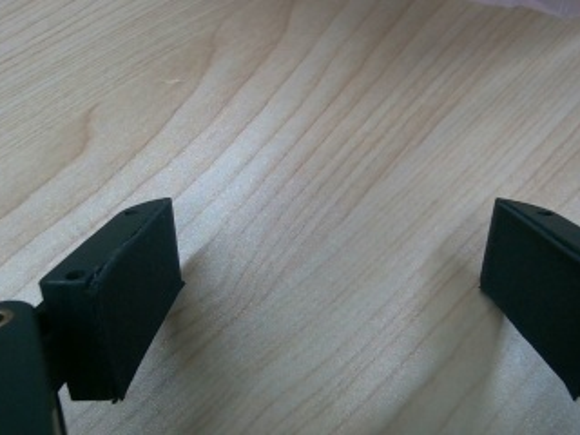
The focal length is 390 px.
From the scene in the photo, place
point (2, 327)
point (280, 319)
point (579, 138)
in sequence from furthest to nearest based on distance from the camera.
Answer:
point (579, 138), point (280, 319), point (2, 327)

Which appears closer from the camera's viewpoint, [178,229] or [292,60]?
[178,229]

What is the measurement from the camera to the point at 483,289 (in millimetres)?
99

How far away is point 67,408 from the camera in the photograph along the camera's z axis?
0.082m

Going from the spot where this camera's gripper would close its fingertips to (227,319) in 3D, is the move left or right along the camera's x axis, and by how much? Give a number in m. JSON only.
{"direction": "left", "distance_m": 0.028}

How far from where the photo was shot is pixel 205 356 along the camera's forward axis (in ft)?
0.308

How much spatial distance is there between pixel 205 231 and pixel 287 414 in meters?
0.050

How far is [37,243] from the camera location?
0.108 m

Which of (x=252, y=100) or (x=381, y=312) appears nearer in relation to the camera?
(x=381, y=312)

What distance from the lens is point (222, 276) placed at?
0.336 feet

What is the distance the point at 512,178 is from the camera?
0.113 m

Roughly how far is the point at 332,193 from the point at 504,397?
65mm

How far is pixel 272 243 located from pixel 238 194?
0.060 feet

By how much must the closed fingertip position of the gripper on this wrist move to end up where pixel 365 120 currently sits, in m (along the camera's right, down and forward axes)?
(0.011, -0.038, 0.010)

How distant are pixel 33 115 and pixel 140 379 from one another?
0.305ft

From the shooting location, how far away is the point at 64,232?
109 millimetres

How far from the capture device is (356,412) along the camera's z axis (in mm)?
88

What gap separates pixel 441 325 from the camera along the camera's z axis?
9.6cm

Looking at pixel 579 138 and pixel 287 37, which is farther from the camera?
pixel 287 37

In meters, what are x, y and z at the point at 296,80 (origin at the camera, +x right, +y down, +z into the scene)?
(0.002, -0.046, 0.132)

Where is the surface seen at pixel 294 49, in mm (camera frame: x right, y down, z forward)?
(2, -59, 138)

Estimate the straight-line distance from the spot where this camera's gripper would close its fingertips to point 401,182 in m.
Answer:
0.027

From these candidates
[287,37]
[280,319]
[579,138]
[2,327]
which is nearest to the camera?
[2,327]

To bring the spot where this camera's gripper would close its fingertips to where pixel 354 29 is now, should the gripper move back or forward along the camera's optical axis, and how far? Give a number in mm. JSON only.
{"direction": "forward", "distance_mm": 29}

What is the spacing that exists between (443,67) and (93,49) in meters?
0.123

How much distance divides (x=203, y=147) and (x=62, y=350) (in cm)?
7.2

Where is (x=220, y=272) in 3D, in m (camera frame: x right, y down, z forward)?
(-0.018, 0.014, 0.103)
